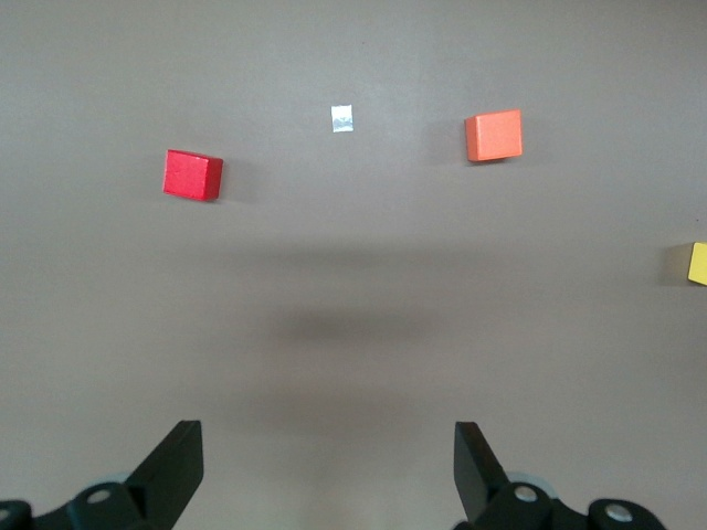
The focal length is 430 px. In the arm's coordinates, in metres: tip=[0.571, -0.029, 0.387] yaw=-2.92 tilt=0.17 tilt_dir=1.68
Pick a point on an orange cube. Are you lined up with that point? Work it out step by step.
Orange cube: pixel (494, 137)
Where the gripper would land: (354, 239)
Gap right in the picture ≈ 0.158 m
Gap up in the picture ≈ 0.121 m
Picture right, in the arm's axes = (cos(yaw), sin(yaw)) = (cos(-2.92), sin(-2.92)) = (-0.976, -0.220)
Picture up, in the arm's axes = (-sin(yaw), cos(yaw)) = (0.220, -0.976)
Move = gap right × picture right + gap up × picture up = 0.158 × (-0.976, -0.220) + 0.121 × (0.220, -0.976) = (-0.128, -0.153) m
Goal = tip + move = (0.571, -0.029) + (-0.128, -0.153) = (0.443, -0.182) m
Distance to move = √((-0.128)² + (-0.153)²) = 0.199 m
Lined up (within 0.02 m)? 0.199 ≥ 0.02, so no
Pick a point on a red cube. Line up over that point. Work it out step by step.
Red cube: pixel (193, 175)
Where the gripper would land: (354, 239)
Gap right in the picture ≈ -0.182 m
Gap up in the picture ≈ 0.085 m
Picture right, in the arm's axes = (cos(yaw), sin(yaw)) = (cos(-2.92), sin(-2.92)) = (-0.976, -0.220)
Picture up, in the arm's axes = (-sin(yaw), cos(yaw)) = (0.220, -0.976)
Move = gap right × picture right + gap up × picture up = -0.182 × (-0.976, -0.220) + 0.085 × (0.220, -0.976) = (0.196, -0.043) m
Goal = tip + move = (0.571, -0.029) + (0.196, -0.043) = (0.767, -0.072) m
Distance to move = √(0.196² + (-0.043)²) = 0.201 m
Lined up already (within 0.02 m)? 0.201 ≥ 0.02, so no
